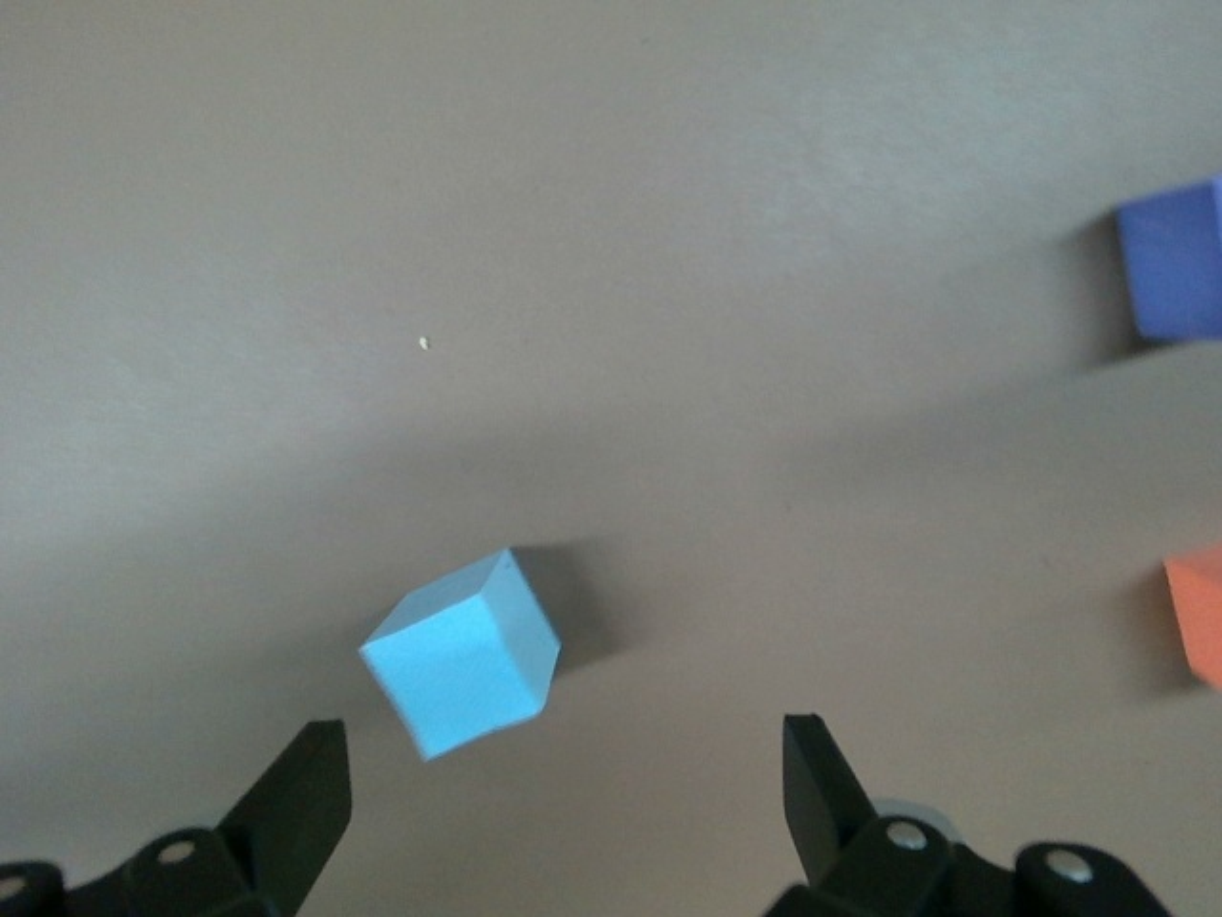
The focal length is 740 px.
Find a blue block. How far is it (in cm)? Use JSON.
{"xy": [464, 654], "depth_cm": 31.2}
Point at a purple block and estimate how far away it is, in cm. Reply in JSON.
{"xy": [1175, 262], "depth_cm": 28.5}
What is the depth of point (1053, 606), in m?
0.354
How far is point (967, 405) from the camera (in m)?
0.337
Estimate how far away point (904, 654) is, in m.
0.364
